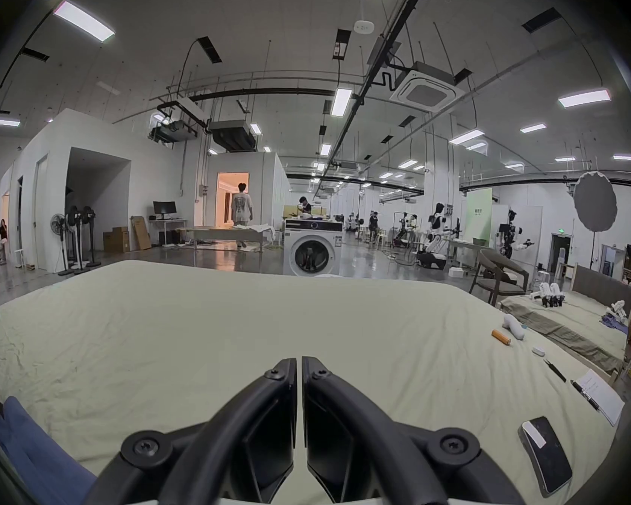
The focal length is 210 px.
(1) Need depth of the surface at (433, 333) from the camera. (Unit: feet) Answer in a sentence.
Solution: The distance between the lens and the surface at (433, 333) is 1.7 ft.
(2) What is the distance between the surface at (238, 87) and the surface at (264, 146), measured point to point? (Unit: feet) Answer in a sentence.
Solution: The surface at (238, 87) and the surface at (264, 146) sit about 10.8 ft from each other.
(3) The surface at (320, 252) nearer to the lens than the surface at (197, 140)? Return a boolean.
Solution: True
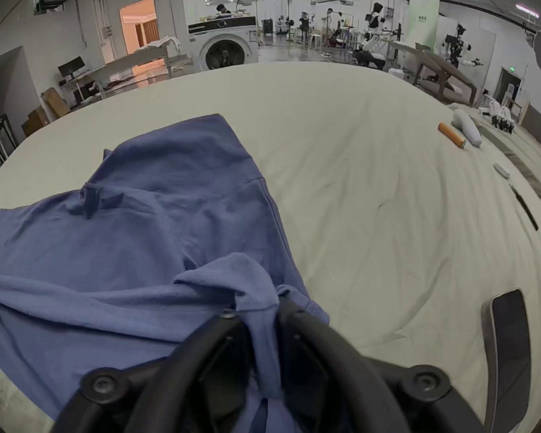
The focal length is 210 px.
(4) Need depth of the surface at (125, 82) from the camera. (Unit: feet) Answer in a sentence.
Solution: The distance between the lens and the surface at (125, 82) is 13.1 ft.
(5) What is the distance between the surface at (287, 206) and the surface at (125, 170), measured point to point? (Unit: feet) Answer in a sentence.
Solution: The surface at (287, 206) and the surface at (125, 170) sit about 0.8 ft from each other.
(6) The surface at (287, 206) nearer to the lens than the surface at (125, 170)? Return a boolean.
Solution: True
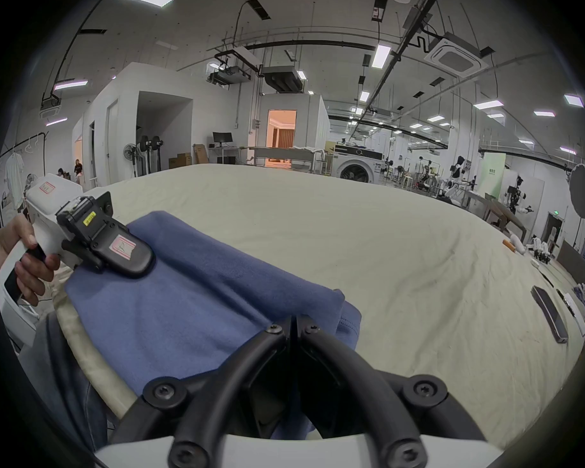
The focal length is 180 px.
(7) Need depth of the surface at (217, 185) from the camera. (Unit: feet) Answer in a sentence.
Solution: The distance between the lens and the surface at (217, 185) is 1.8 ft.
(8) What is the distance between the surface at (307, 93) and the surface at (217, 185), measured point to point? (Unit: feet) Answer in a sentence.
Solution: The surface at (307, 93) and the surface at (217, 185) sit about 24.1 ft from each other.
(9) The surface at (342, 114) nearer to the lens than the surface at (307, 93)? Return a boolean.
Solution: False
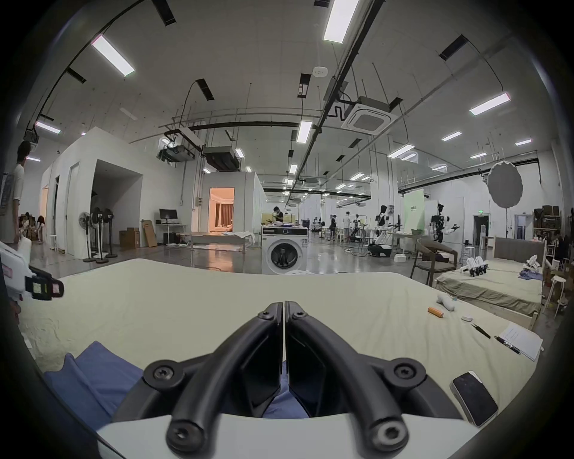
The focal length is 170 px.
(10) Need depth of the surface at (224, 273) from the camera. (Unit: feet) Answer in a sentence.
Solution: The distance between the lens and the surface at (224, 273) is 3.3 ft.
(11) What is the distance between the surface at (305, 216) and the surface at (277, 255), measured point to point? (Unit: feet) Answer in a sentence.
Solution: The surface at (305, 216) and the surface at (277, 255) sit about 20.7 ft from each other.
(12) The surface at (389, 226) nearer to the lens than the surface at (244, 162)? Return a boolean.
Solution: True
